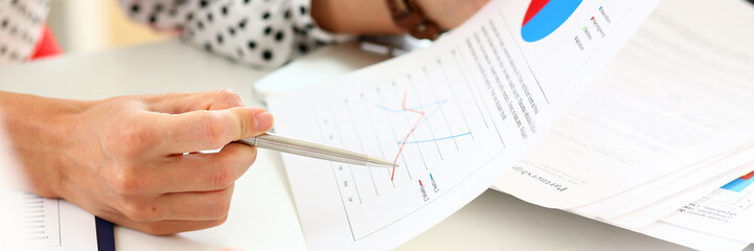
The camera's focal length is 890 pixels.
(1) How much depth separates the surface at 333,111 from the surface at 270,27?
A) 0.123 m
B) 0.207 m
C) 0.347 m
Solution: A
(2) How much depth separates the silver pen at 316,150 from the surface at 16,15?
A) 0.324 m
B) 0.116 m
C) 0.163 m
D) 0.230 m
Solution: D
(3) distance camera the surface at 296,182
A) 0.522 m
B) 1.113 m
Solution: A
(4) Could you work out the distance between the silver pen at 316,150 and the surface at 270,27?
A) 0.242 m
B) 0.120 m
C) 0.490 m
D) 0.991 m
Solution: A
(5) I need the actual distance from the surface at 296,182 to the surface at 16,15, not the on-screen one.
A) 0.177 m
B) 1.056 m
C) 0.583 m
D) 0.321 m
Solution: D
